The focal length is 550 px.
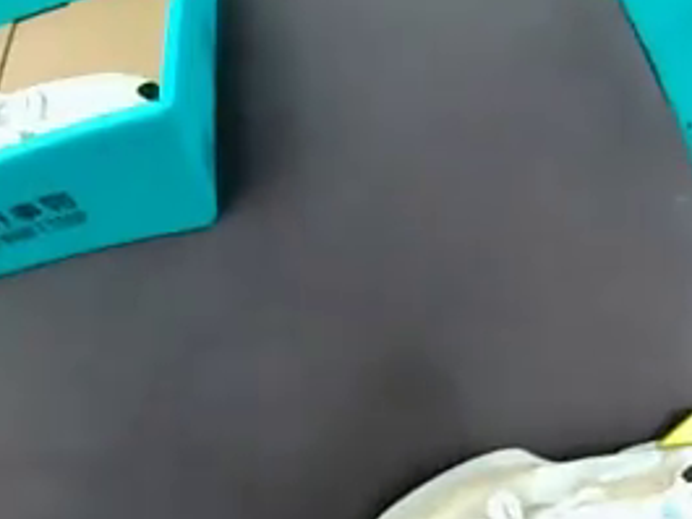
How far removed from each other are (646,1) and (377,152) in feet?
1.10

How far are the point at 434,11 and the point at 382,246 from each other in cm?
24.8

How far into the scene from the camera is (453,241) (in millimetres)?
393

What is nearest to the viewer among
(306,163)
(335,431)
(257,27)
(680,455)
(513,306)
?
(680,455)

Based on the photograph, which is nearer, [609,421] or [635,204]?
[609,421]

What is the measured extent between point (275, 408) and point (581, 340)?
0.22 m

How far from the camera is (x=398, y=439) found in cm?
34.2

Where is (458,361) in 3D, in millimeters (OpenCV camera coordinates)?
(75, 68, 362)

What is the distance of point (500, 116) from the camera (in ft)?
1.43

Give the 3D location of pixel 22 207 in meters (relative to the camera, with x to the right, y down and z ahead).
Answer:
(-0.200, -0.045, 0.303)

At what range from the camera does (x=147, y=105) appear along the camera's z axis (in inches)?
10.34

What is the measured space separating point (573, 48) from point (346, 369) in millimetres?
369

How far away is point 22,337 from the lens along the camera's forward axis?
0.36 metres

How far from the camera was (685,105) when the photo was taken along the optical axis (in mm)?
434

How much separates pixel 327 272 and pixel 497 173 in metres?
0.15

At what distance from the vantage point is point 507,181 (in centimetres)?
41.3

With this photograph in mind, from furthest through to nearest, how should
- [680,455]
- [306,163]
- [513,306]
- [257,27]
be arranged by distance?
1. [257,27]
2. [306,163]
3. [513,306]
4. [680,455]

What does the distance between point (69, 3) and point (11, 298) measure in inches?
12.23

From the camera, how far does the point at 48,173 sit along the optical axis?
281 mm

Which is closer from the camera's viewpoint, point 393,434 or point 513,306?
point 393,434

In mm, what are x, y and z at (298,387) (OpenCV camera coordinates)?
(-31, 82, 353)

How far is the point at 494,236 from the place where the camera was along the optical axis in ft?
1.30

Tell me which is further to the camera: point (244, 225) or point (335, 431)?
point (244, 225)
